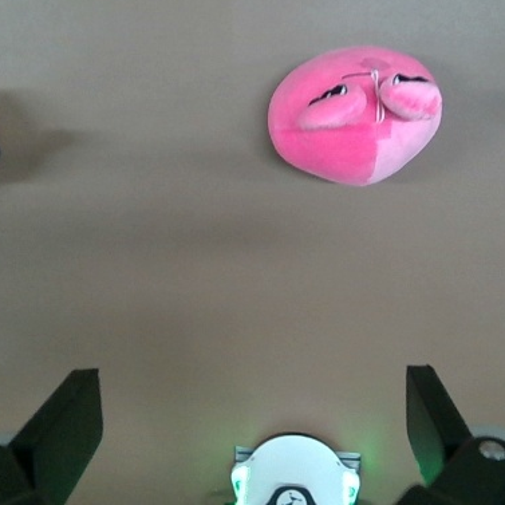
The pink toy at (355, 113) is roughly 17.4 centimetres across.
